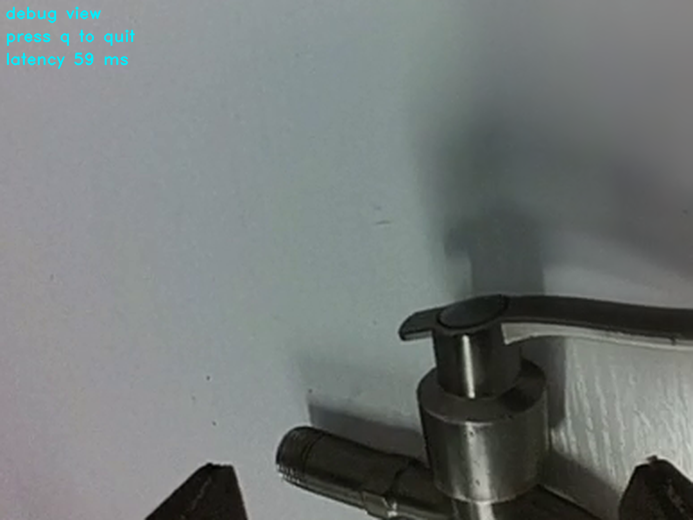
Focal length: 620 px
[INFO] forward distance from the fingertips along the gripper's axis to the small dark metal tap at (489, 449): 30 mm
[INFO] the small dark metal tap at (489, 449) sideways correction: 11 mm right
